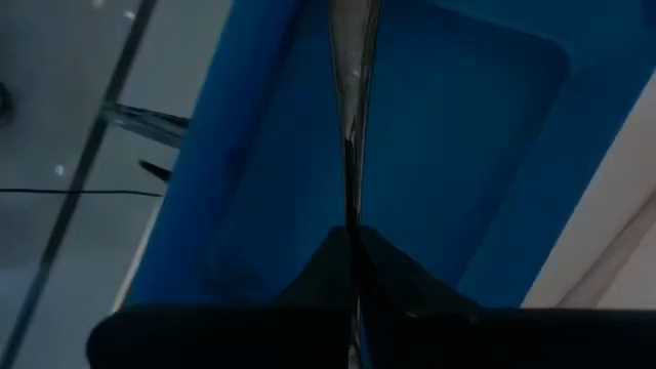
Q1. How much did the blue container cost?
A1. Can't tell from the photo

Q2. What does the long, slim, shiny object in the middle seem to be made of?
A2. It looks like it's made of shiny metal.

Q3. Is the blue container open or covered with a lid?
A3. Open, no lid visible

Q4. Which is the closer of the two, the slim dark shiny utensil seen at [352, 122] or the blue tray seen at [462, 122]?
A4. The slim dark shiny utensil

